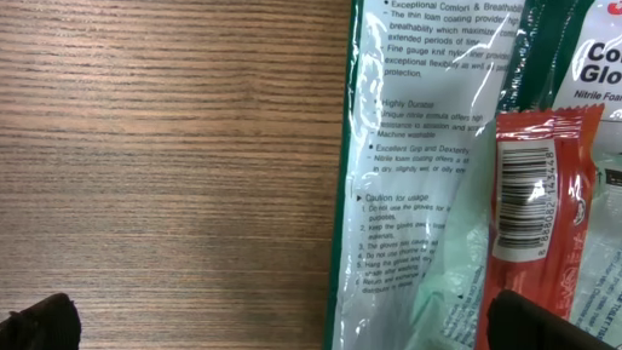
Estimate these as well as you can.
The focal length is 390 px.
[request] Approach-axis distance from fingertips to the red packet @ (545, 167), please. In centimeters, please.
[reply] 2.0
[request] Side offset from my fingertips to the green packet @ (615, 310) in centimeters? Use signs: + is right.
[reply] +10.8
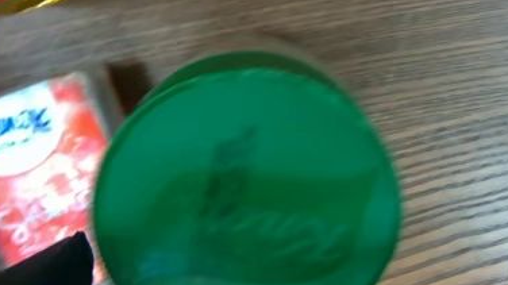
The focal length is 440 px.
[request] Approach-axis distance from fingertips to the red pack @ (19, 145), please. In centimeters, please.
[reply] 4.9
[request] Side offset from my fingertips to the green lid @ (247, 200) in centimeters? Use signs: + is right.
[reply] -1.1
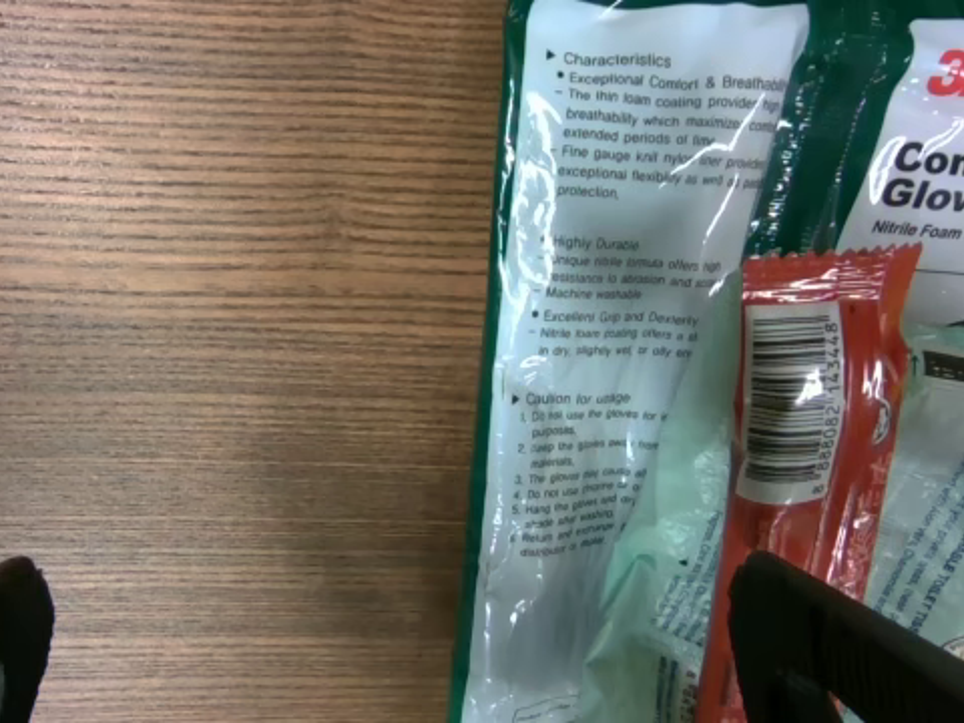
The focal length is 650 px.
[request] Approach-axis distance from fingertips to the green packet @ (948, 533), please. In centimeters, please.
[reply] 2.7
[request] Side offset from my fingertips to the green packet @ (948, 533) in centimeters? Count right as positive.
[reply] +10.8
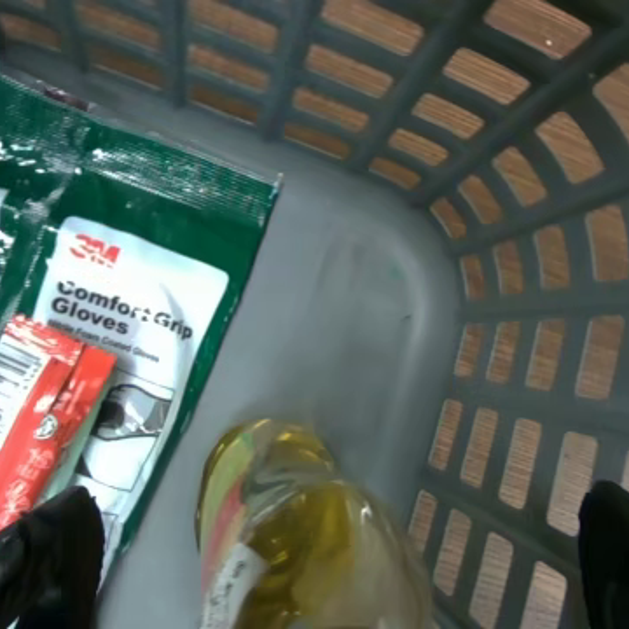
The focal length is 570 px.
[request] Approach-axis distance from fingertips to the grey plastic shopping basket @ (572, 296), please. In centimeters, please.
[reply] 8.2
[request] Side offset from my fingertips to the grey plastic shopping basket @ (572, 296) in centimeters? Positive means right.
[reply] +6.9
